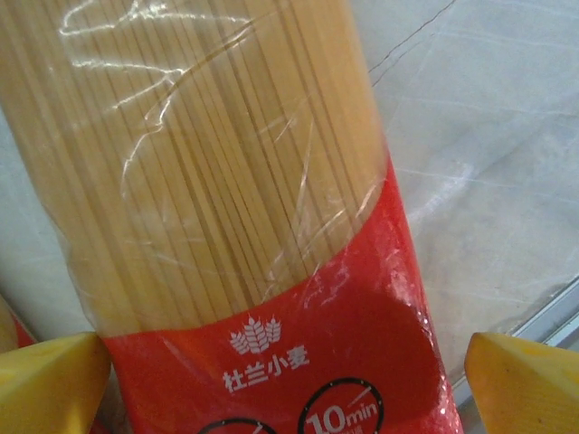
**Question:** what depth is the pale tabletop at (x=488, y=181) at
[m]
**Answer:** 0.11 m.

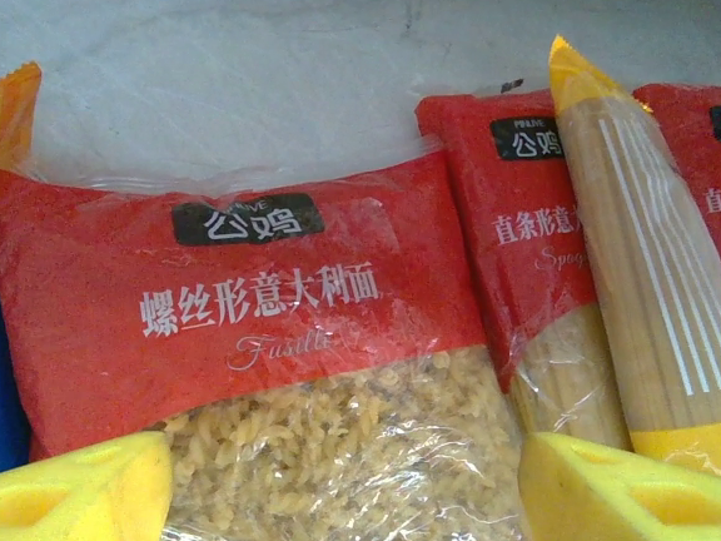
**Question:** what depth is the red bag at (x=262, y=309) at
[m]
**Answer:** 0.15 m.

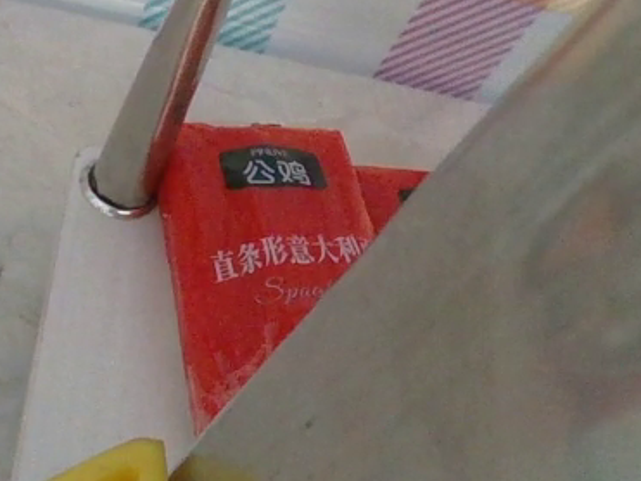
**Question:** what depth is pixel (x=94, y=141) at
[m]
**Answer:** 0.34 m.

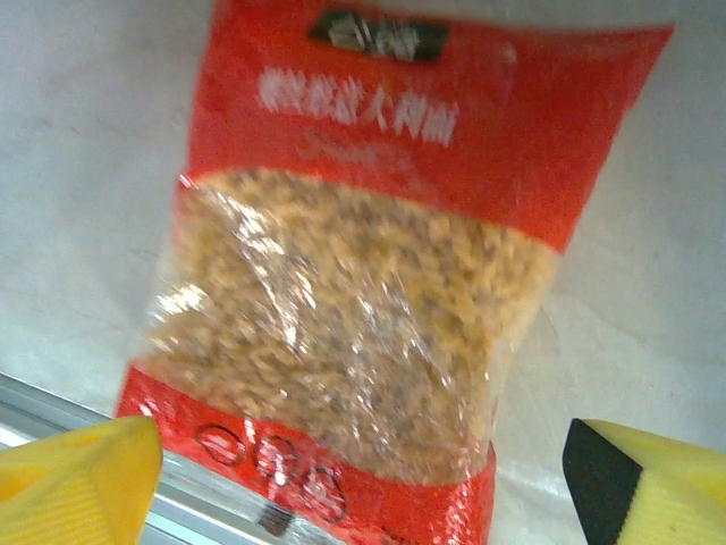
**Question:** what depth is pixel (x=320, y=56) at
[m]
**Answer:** 0.16 m.

